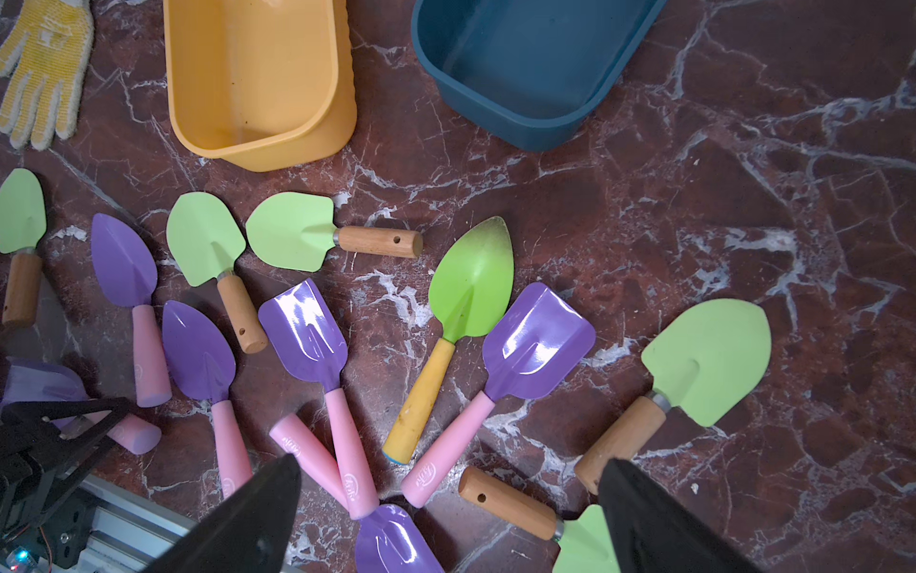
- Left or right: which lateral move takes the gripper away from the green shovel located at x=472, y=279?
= left
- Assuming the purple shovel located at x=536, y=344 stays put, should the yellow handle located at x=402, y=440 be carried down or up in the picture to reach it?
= up
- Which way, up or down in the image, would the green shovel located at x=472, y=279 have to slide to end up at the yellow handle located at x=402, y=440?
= down
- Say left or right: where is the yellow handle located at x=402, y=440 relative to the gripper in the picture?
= left
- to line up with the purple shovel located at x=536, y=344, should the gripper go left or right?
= right
